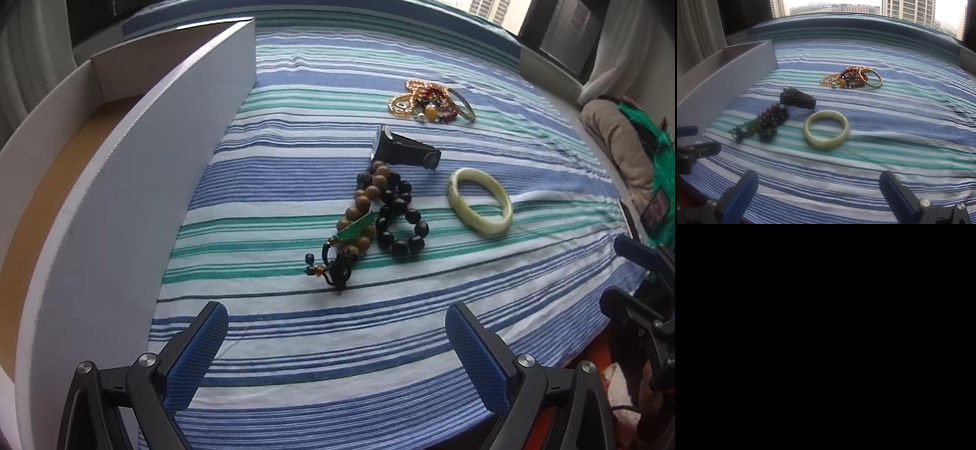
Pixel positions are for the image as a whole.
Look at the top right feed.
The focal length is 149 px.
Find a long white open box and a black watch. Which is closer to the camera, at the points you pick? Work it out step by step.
Long white open box: at (729, 81), depth ≈ 30.9 cm
Black watch: at (799, 100), depth ≈ 27.1 cm
Depths: 27.1 < 30.9
Closer: black watch
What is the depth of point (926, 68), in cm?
40.3
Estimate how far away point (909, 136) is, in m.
0.223
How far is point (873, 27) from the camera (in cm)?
53.8
